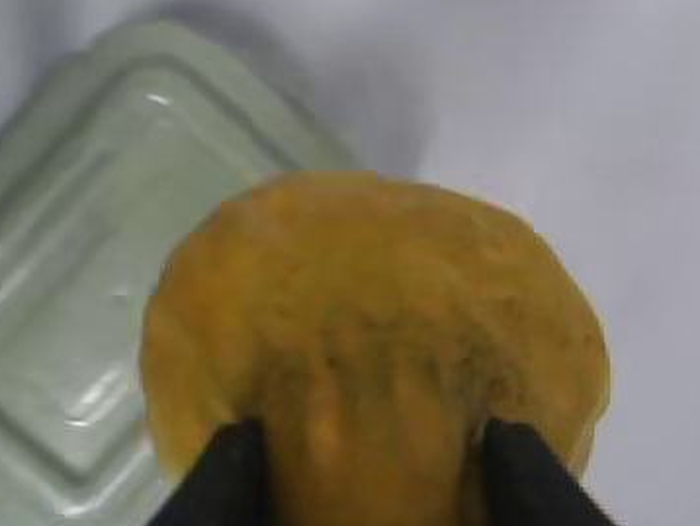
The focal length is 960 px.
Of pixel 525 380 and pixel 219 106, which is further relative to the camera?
pixel 219 106

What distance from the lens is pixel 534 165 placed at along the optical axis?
1.078 ft

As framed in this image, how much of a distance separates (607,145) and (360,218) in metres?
0.21

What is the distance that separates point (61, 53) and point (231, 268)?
0.21 m

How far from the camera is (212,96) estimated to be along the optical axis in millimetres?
263

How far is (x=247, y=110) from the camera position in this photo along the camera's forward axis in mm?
266

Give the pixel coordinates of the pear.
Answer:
[376,327]

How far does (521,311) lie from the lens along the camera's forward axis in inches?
5.25

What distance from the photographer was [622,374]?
13.20 inches

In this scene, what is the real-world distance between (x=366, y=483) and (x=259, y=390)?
23 millimetres

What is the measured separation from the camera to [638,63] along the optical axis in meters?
0.33

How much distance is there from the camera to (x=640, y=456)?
0.34m

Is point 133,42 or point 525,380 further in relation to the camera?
point 133,42

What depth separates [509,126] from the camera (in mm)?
327

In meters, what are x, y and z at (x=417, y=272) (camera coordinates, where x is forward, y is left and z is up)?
(0.128, -0.009, -0.001)

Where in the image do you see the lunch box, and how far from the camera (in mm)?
(47,327), 267 mm

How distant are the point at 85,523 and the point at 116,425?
30mm

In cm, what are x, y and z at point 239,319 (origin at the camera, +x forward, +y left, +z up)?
(12.8, 1.5, -0.8)

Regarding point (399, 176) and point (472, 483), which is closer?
point (472, 483)
